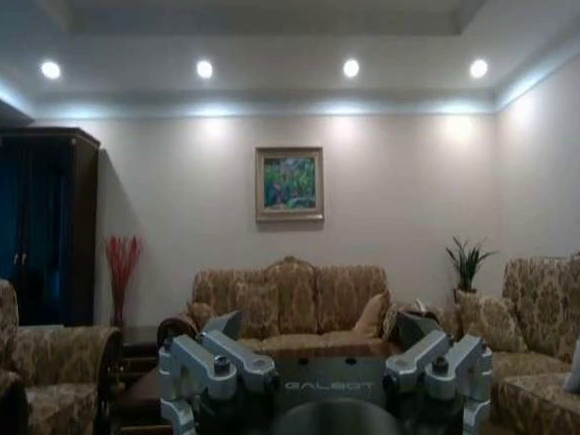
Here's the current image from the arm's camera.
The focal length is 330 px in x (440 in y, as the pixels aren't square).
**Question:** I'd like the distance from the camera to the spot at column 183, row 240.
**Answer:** Close to 3.68 m.

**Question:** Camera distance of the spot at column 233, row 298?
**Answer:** I'd estimate 3.28 m.

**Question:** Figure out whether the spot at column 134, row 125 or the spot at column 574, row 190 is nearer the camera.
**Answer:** I'd say the spot at column 574, row 190.

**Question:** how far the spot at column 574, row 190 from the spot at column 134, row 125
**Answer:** Estimated: 4.51 m.

